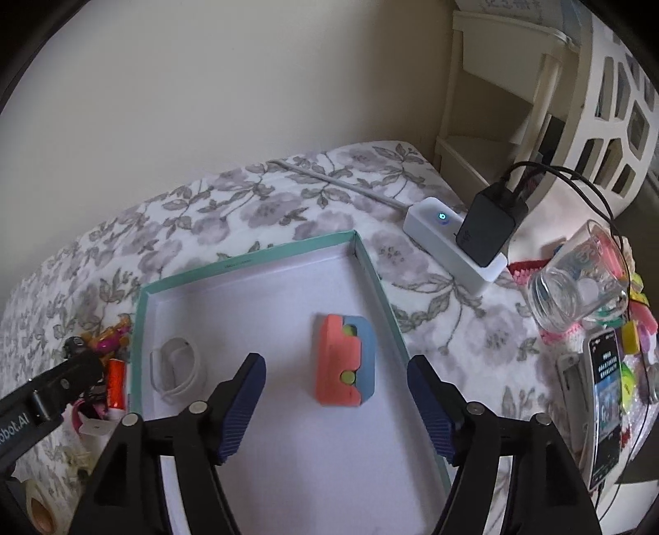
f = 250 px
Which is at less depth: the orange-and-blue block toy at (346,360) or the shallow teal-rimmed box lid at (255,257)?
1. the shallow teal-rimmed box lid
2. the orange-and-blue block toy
2
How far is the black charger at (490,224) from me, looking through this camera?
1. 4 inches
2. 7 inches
2
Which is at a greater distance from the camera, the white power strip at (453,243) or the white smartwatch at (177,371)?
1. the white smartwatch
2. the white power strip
2
